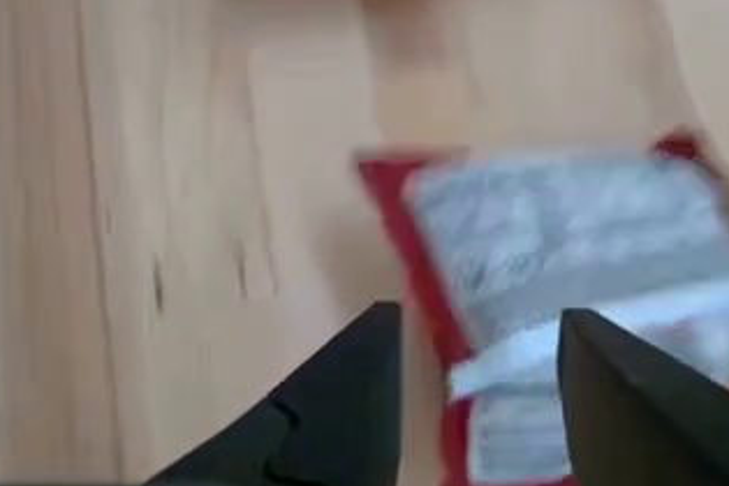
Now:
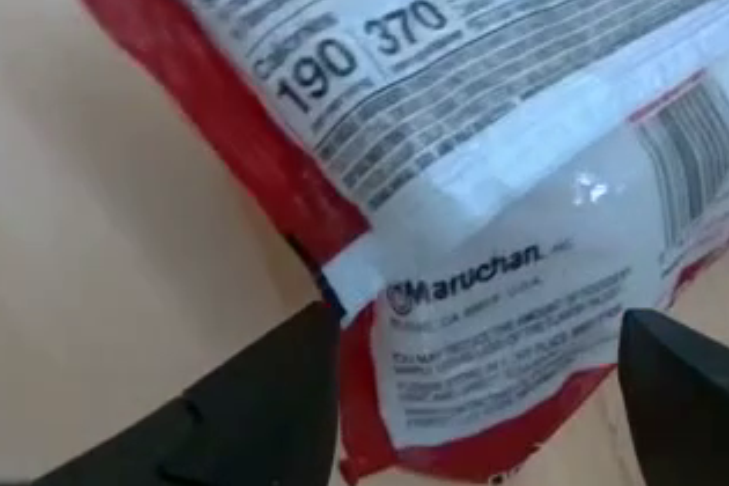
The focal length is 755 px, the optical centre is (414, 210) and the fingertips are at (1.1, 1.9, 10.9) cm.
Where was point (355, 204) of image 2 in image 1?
[475, 343]
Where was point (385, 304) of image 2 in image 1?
[479, 399]
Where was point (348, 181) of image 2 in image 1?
[476, 331]
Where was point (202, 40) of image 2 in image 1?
[429, 250]
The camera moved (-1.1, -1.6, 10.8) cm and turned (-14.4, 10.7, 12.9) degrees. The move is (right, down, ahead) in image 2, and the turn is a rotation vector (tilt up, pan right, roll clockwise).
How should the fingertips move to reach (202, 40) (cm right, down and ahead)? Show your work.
Same point in image 1: (429, 250)
Lens distortion: small
With the camera's turn undone = (429, 250) rotated by (14.4, -10.7, -12.9) degrees = (273, 70)
Disparity in x = 273 - 202 = 71 px
Pixels from centre = 273 - 414 = -141 px
Depth = (focal length × move right - pixels from centre × move ahead) / disparity = (755 × (-1.1) - (-141) × 10.8) / 71 = (-830.5 - (-1522.8)) / 71 = 692.3 / 71 = 9.8 cm
Right of the camera = (x - centre x) × depth / focal length = (202 - 414) × 9.8 / 755 = -2.8 cm
Down from the camera = (y - centre y) × depth / focal length = (40 - 210) × 9.8 / 755 = -2.2 cm
From the fingertips = (right, down, depth) - fingertips = (-2.8, -2.2, 9.8) - (1.1, 1.9, 10.9) = (-3.9, -4.1, -1.1) cm
Would closing now pinch that exact spot? no
